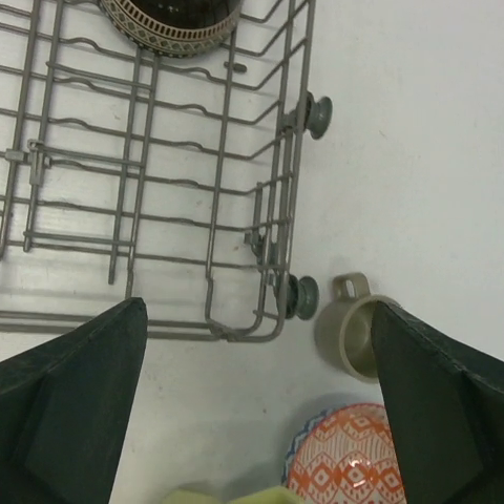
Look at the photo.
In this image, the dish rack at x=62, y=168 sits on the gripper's left.
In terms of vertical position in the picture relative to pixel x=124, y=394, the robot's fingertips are further up.
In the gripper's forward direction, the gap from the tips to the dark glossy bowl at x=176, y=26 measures 23.3 cm.
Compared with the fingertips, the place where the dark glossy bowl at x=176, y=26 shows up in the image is higher.
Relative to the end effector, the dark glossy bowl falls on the left.
